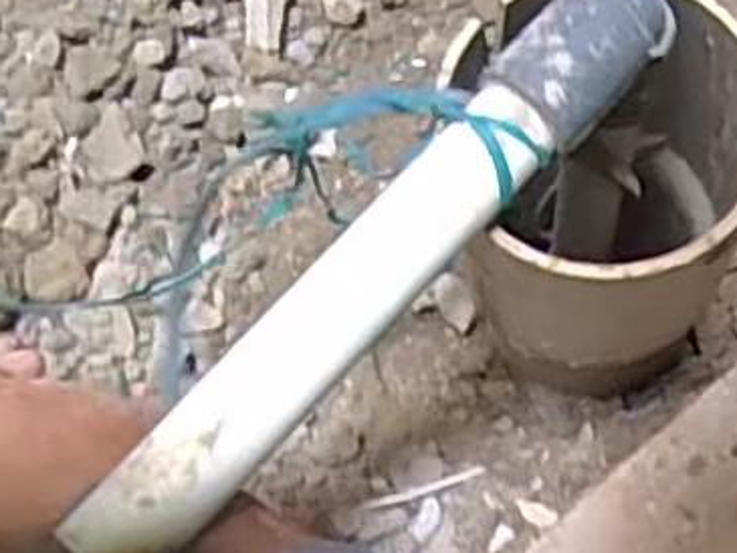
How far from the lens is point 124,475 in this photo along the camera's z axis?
363mm

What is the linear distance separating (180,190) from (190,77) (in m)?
0.067

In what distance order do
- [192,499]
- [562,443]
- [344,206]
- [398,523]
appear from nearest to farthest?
[192,499] → [398,523] → [562,443] → [344,206]

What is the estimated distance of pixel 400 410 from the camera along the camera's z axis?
619mm

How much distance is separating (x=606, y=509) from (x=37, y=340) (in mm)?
289

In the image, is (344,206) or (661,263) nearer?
(661,263)

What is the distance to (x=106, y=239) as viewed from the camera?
1.943 ft

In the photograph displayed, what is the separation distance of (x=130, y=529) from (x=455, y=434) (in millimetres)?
291

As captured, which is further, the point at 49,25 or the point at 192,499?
the point at 49,25

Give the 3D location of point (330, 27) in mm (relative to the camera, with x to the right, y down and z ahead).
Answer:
(-21, -143, 683)

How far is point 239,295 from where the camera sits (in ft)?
1.993

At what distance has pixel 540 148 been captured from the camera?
388mm

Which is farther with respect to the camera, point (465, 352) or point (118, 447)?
point (465, 352)

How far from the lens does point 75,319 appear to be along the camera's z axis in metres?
0.602

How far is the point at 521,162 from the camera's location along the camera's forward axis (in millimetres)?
388

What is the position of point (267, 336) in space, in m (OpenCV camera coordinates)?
(-0.031, 0.019, 0.375)

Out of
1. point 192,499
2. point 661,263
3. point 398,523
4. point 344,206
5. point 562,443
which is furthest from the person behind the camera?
point 344,206

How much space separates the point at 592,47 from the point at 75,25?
339 millimetres

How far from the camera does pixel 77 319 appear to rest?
603 mm

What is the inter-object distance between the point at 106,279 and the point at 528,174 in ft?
0.878

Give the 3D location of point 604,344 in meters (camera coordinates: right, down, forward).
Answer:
(0.103, 0.029, 0.507)

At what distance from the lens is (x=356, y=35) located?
2.268 ft

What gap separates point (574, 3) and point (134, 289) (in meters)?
0.289
